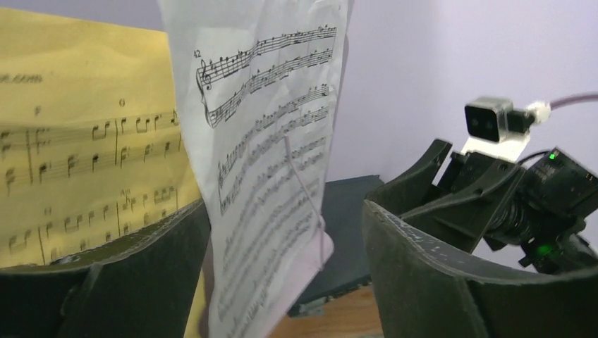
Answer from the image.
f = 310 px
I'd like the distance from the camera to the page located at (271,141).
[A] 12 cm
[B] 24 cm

B

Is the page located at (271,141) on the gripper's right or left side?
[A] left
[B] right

A

